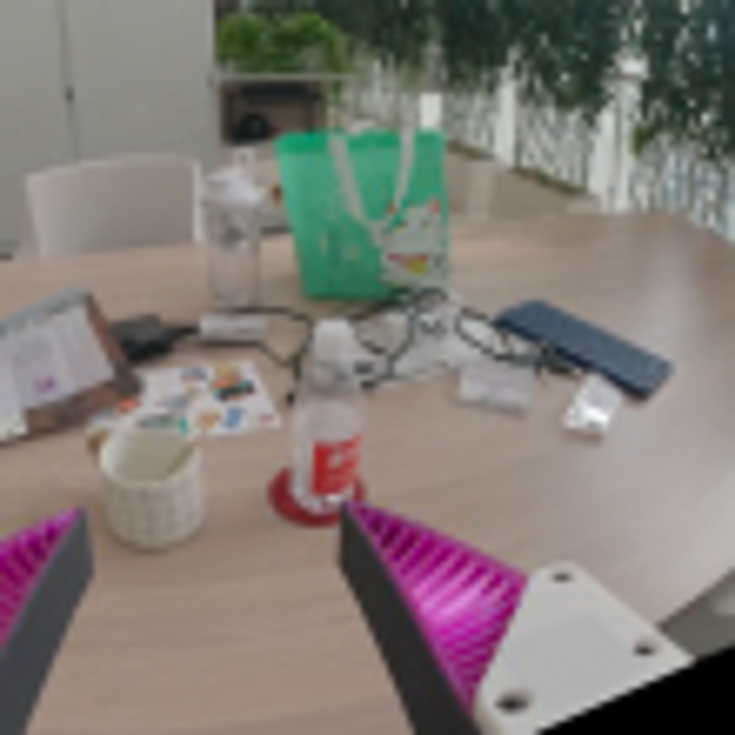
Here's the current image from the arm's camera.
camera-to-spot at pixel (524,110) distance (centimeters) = 332
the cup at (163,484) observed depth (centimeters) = 43
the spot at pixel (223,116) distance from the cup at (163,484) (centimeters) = 316
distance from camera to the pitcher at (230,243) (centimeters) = 76
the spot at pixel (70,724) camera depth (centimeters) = 30
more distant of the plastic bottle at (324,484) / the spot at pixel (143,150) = spot at pixel (143,150)
